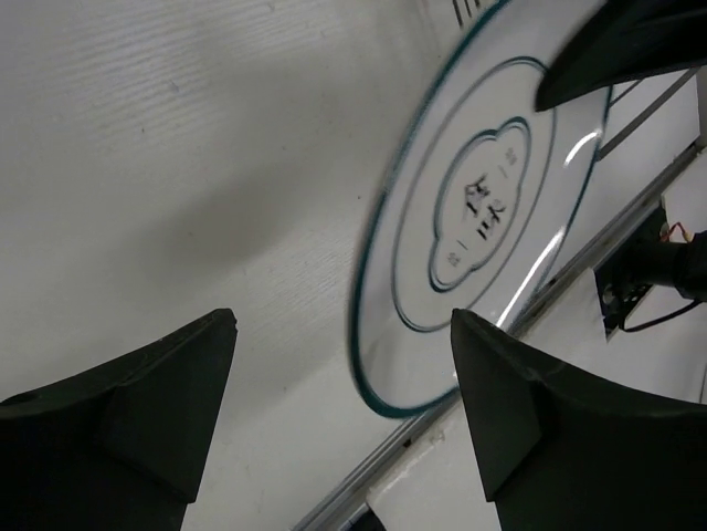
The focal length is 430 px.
Prompt: Give the lateral move that would center the gripper on the plate at x=486, y=210.
Response: right by 62 millimetres

Prompt: What is the projected distance from the fingertips to the plate at x=486, y=210 along the approach direction?
Response: 57 millimetres

